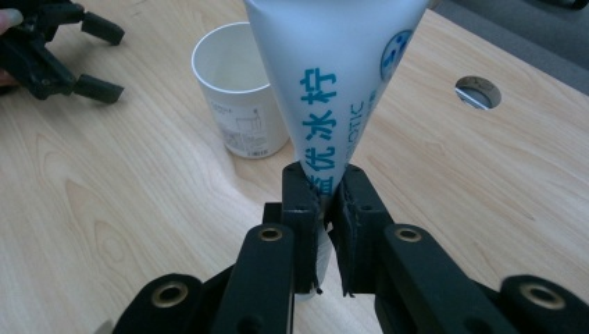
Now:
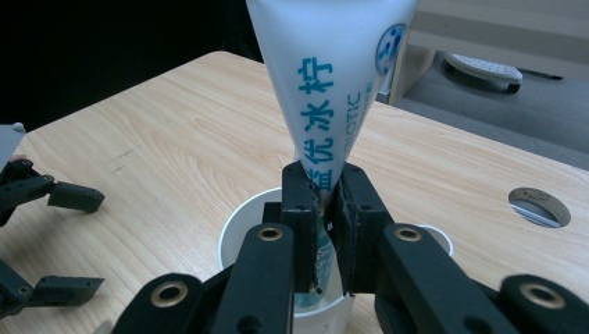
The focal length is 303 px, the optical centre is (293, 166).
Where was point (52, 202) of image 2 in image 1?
[84, 28]
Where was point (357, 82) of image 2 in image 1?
moved
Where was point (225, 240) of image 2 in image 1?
[199, 50]
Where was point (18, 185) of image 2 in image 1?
[58, 7]
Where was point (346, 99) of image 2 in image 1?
moved
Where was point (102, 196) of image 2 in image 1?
[122, 32]
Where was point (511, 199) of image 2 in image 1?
[459, 84]
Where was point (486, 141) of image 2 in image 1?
[465, 33]
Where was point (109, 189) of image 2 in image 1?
[128, 30]
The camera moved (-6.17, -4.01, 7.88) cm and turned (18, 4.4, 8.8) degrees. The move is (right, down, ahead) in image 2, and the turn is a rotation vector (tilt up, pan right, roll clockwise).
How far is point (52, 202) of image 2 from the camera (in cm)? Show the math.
Match in image 1: (84, 28)
Lens distortion: small
Without the rotation = (84, 28) rotated by (-18, -4.4, -8.8) degrees = (53, 160)
Parallax in y = 160 - 202 = -42 px
Pixels from centre = 160 - 166 = -6 px
Depth = (focal length · move down - pixels from centre · move ahead) / parallax = (303 · (-4.01) - (-6) · 7.88) / (-42) = (-1215.03 - (-47.28)) / (-42) = -1167.75 / (-42) = 27.8 cm
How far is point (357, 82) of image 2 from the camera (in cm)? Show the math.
Match in image 1: it moved, so can't triangulate
Estimated depth ≈ 6.5 cm
